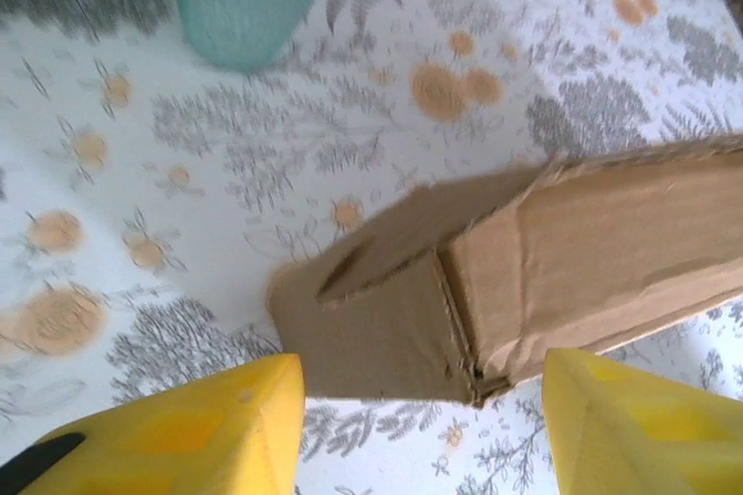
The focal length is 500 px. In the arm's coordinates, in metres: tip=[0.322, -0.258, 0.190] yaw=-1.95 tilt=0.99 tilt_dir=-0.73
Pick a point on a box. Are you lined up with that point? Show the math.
Box: at (443, 302)
Spot straight below the gripper: (253, 411)
Error right in the image ≈ 0.013 m
Error up in the image ≈ 0.019 m
Image right, in the arm's axes = (cos(yaw), sin(yaw)) = (cos(-1.95), sin(-1.95)) = (-0.370, -0.929)
Image up, in the arm's axes = (-sin(yaw), cos(yaw)) = (0.929, -0.370)
Move = error right × image right + error up × image up = 0.013 × (-0.370, -0.929) + 0.019 × (0.929, -0.370) = (0.013, -0.019) m
New position = tip + move = (0.322, -0.258) + (0.013, -0.019) = (0.335, -0.277) m
Distance to move = √(0.013² + (-0.019)²) = 0.023 m
Lined up (within 0.02 m)? 0.023 ≥ 0.02, so no
